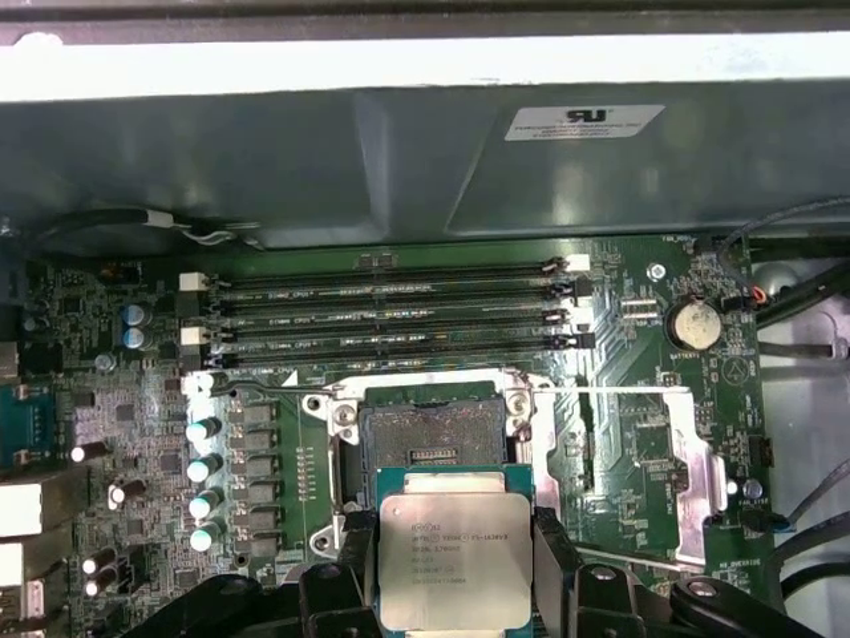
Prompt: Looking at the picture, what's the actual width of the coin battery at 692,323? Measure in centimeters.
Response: 2.3 centimeters.

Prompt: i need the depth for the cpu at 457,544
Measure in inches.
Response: 5.7 inches.

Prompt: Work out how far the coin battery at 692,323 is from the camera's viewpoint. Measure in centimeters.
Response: 21.8 centimeters.

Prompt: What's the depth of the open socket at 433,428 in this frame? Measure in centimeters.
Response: 21.2 centimeters.

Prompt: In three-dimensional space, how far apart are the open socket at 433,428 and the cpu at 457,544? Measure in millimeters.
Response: 69 millimeters.

